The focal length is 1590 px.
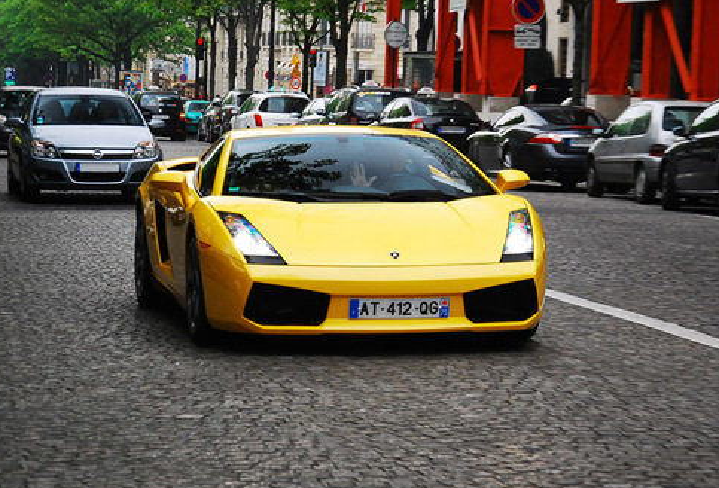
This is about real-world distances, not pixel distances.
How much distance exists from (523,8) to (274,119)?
9.95 metres

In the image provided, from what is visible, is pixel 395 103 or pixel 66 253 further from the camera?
pixel 395 103

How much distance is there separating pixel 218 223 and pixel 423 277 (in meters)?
1.09

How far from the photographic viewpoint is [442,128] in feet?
97.4

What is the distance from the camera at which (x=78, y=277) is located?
1143cm

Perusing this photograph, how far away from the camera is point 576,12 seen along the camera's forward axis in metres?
35.1

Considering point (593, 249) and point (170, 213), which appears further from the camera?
point (593, 249)

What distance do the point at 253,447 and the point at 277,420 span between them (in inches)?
19.7

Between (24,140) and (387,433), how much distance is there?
48.4 feet

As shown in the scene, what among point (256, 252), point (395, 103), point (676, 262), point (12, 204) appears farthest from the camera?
point (395, 103)

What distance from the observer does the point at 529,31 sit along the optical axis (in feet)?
108

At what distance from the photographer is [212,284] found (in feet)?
25.7

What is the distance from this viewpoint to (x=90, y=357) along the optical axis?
7.82m

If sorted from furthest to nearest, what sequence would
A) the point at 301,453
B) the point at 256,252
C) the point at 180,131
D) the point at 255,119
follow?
1. the point at 180,131
2. the point at 255,119
3. the point at 256,252
4. the point at 301,453

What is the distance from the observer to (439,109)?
29859mm

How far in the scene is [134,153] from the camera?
19676mm

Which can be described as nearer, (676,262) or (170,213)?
(170,213)

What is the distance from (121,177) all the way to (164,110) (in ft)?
112

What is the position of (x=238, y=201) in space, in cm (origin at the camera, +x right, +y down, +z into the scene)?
(-62, -22, 820)

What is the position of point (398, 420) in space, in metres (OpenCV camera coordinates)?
(0.15, 0.69, 6.26)

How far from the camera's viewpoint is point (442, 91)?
47880 millimetres

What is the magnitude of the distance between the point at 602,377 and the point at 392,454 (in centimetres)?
197

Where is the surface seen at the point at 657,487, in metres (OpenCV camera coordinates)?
(0.97, 0.79, 5.17)
